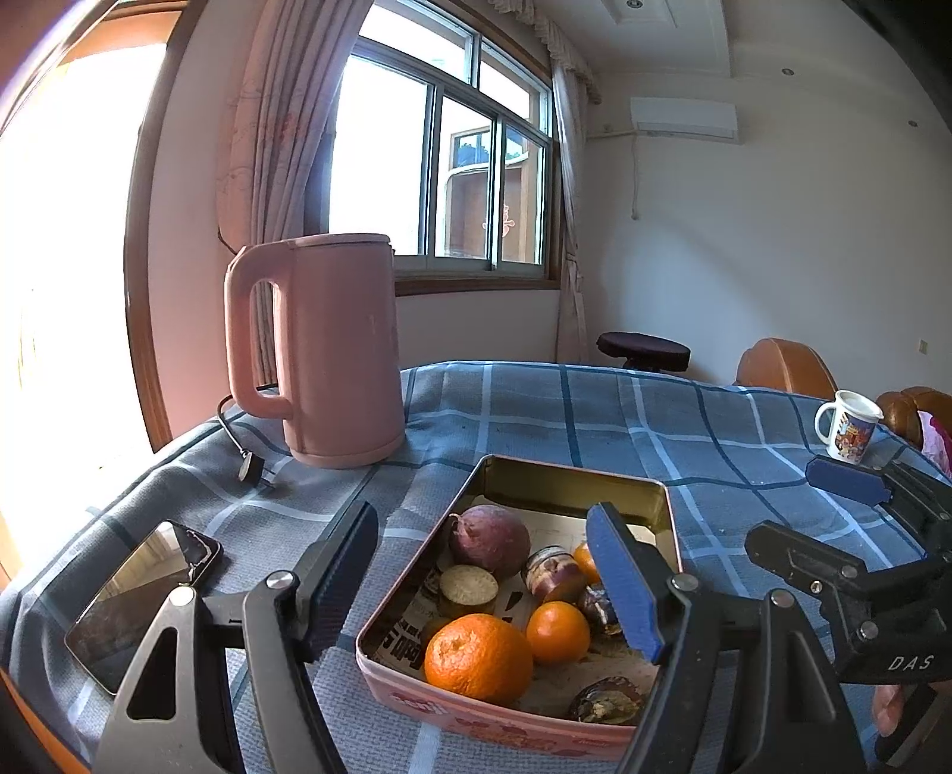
**Dragging both straight at the camera, does the fruit near column 491, row 536 reach it before the orange near column 477, row 657?**
No.

**Which is safer from a crop that removes the bottom part of the photo, the fruit near column 491, row 536 or the kettle?**
The kettle.

**Sweeping your gaze down the frame from its upper edge, which would you notice first, the orange near column 477, row 657 or the kettle?**
The kettle.

**If the image were flipped left-to-right, on which side of the kettle would the fruit near column 491, row 536 be, right or left?**
Left.

**Set down on a tray, which would leave less free space on it, the kettle or the fruit near column 491, row 536?**
The kettle.

**Leaving out the nearer of the orange near column 477, row 657 and the kettle to the camera, is the kettle the one left?**
Yes.

